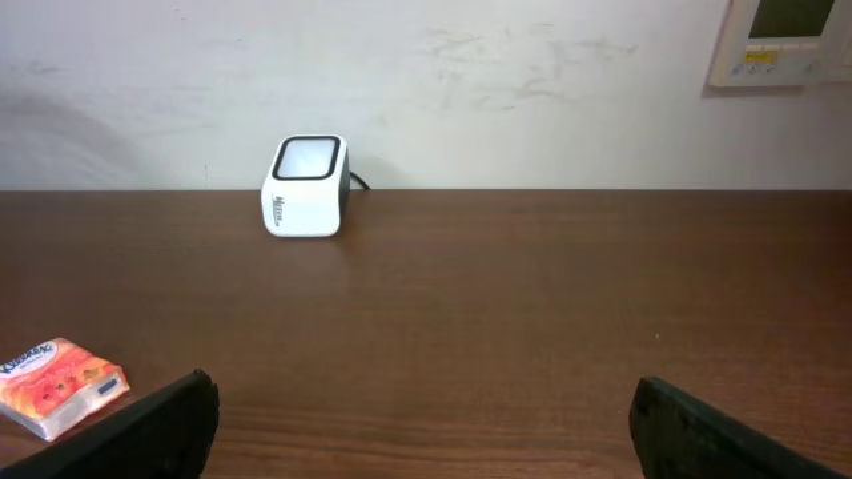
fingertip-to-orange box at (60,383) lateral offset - left: 24.3 cm
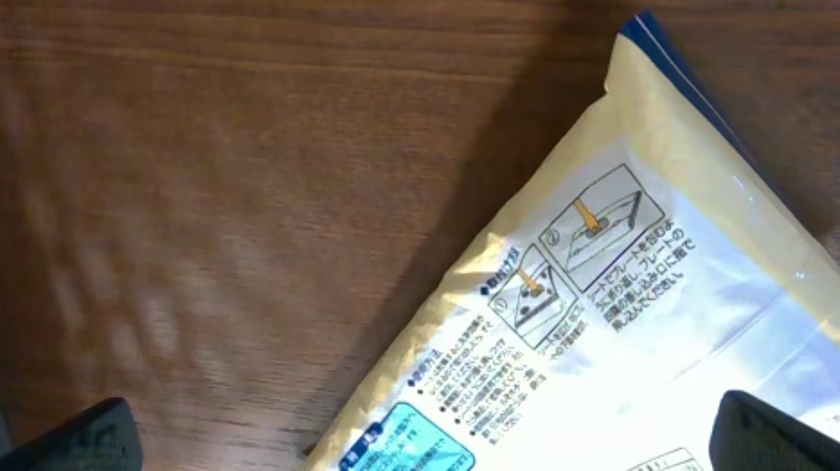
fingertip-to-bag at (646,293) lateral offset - right: 5.2 cm
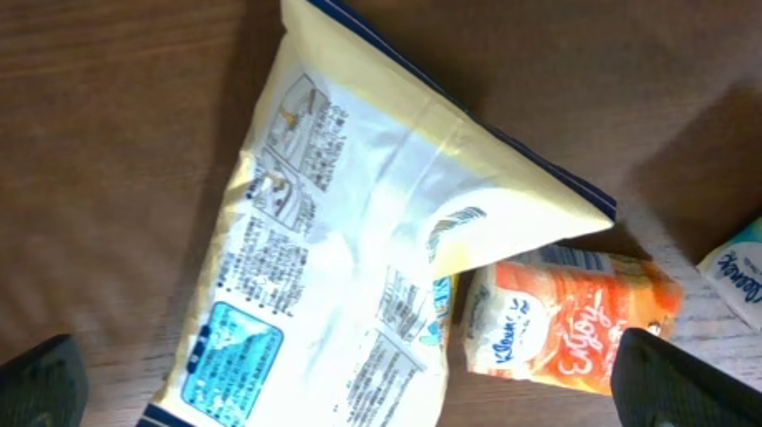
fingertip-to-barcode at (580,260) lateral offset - right: 9.1 cm
